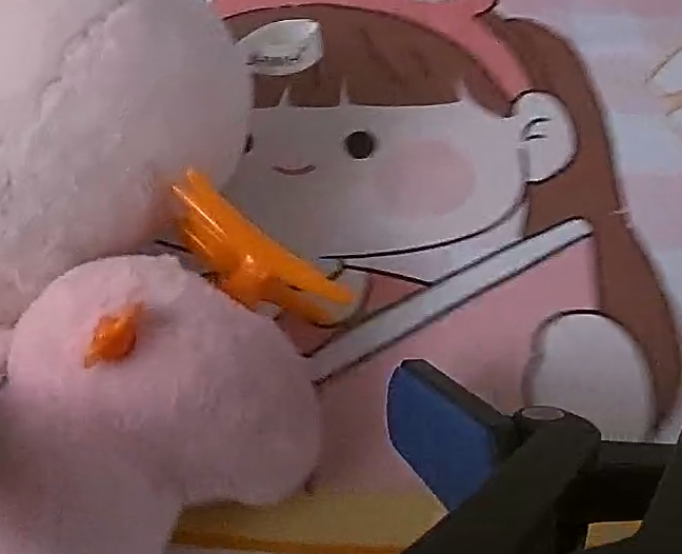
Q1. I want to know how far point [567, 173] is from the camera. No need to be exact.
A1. 230 mm.

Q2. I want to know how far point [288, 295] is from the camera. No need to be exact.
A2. 170 mm.

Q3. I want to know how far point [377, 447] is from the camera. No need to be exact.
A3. 183 mm.

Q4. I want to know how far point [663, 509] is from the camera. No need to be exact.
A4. 75 mm.

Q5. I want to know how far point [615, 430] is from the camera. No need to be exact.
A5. 184 mm.

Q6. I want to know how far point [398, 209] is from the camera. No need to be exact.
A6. 223 mm.

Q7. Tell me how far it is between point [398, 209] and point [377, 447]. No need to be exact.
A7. 71 mm.

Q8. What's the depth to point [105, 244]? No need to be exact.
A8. 160 mm.

